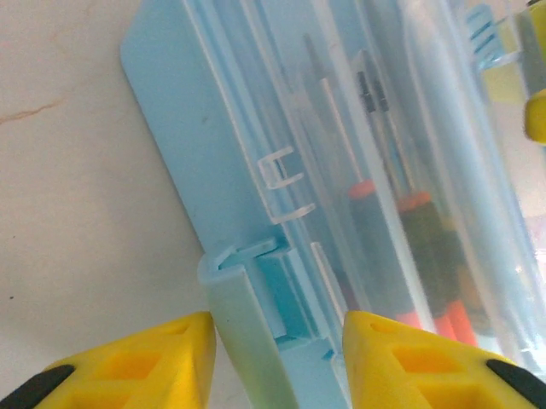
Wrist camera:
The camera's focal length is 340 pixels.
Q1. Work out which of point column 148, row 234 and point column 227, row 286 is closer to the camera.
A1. Point column 227, row 286 is nearer.

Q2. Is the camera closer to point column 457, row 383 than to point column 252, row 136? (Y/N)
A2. Y.

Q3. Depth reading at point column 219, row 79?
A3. Close to 4.0 in.

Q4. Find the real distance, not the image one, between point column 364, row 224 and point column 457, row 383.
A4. They're about 2.2 in apart.

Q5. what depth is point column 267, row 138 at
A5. Close to 4.0 in.

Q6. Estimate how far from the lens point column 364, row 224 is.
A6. Depth: 4.2 in.

